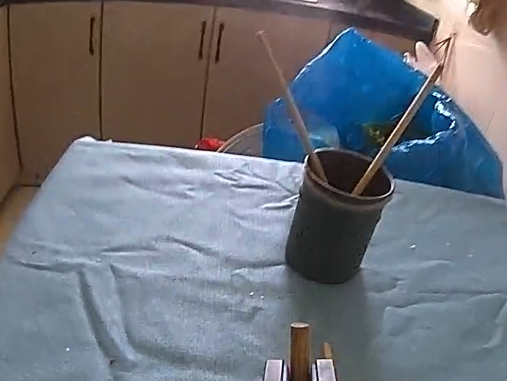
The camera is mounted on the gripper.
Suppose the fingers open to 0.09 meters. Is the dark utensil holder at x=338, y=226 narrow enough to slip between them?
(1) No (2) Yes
2
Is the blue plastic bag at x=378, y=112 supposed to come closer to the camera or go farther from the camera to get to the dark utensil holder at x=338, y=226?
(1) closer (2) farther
1
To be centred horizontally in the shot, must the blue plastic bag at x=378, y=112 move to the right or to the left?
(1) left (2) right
1
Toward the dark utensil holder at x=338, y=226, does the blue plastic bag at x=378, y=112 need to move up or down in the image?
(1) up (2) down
2
